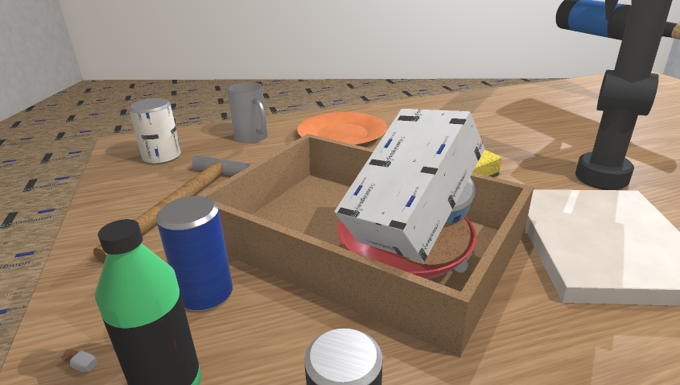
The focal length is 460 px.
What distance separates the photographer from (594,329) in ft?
1.631

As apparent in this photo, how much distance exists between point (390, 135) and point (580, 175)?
409mm

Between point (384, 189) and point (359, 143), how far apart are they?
1.332 feet

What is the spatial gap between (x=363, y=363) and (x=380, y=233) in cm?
21.2

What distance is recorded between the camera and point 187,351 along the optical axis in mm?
417

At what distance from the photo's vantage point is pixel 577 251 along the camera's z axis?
22.64 inches

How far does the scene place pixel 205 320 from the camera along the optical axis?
0.522 metres

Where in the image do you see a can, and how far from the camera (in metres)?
[195, 250], 0.491 metres

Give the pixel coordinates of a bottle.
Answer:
(144, 311)

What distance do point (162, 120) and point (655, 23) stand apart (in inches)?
31.75

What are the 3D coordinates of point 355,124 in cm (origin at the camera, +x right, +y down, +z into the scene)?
(3.4, -15.3, 102.8)

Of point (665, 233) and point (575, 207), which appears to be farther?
point (575, 207)

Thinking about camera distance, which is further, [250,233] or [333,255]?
[250,233]

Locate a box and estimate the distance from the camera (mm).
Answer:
(412,181), 496 mm

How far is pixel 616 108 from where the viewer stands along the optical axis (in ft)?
2.317

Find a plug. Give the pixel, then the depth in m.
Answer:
(80, 360), 0.462 m

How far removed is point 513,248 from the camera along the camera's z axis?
59.7 cm

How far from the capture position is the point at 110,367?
0.469m

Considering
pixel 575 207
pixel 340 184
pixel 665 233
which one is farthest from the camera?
pixel 340 184

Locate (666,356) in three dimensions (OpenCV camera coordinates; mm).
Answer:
(330, 165, 463)

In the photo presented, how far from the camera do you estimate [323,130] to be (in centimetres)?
100.0
